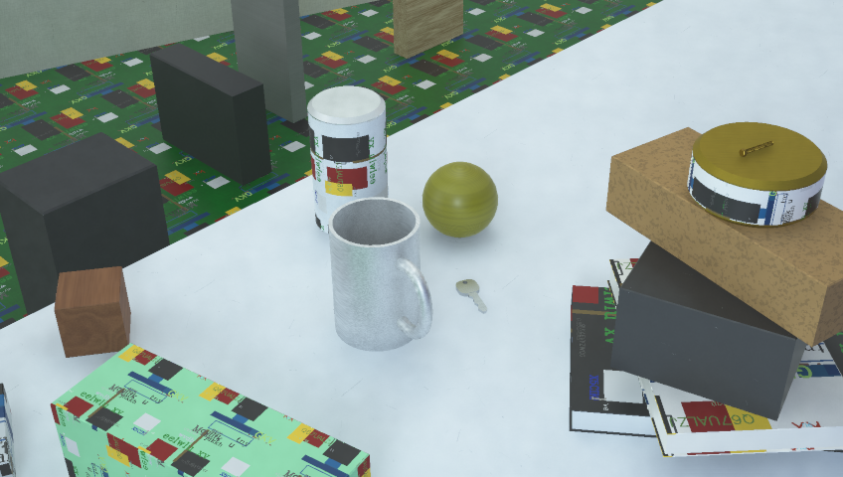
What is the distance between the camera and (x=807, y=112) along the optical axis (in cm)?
116.6

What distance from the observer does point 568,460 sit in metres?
0.75

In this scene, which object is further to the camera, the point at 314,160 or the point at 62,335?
the point at 314,160

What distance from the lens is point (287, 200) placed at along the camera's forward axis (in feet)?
3.38

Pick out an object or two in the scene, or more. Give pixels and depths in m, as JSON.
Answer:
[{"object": "key", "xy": [471, 292], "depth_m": 0.907}, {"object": "ball", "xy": [459, 199], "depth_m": 0.934}]

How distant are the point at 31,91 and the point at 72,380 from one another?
8.835 feet

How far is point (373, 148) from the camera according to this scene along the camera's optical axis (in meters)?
0.93

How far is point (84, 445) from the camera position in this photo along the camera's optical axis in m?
0.71

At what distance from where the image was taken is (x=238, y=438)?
0.68 meters

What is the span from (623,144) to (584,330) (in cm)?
33.1

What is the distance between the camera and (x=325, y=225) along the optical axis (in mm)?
973

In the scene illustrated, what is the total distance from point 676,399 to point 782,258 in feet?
0.42

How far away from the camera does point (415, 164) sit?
108.4 cm

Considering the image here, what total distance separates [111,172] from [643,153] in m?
1.63

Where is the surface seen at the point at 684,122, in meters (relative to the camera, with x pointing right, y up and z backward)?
(0.274, 0.121, -1.150)

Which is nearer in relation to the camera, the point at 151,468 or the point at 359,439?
the point at 151,468

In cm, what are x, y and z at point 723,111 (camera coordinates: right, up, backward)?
(32.0, 13.4, -117.0)

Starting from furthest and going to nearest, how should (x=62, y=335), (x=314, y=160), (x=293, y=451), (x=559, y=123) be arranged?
(x=559, y=123), (x=314, y=160), (x=62, y=335), (x=293, y=451)
